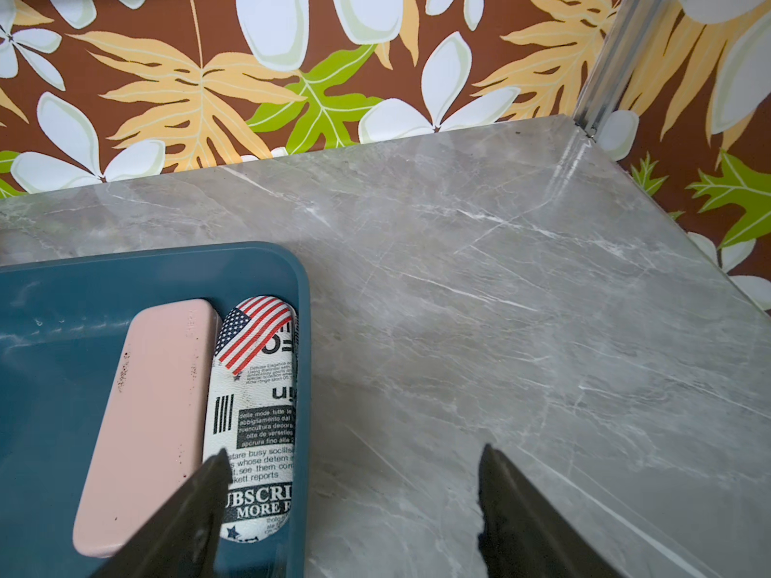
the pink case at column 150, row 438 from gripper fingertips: 185 mm
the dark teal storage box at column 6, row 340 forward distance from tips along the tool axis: 185 mm
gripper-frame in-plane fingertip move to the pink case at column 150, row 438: left: 133 mm, down: 93 mm
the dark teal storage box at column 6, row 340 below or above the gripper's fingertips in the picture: above
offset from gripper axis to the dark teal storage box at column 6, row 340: left: 320 mm, down: 87 mm
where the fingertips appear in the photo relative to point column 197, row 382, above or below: below
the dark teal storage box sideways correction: left: 320 mm
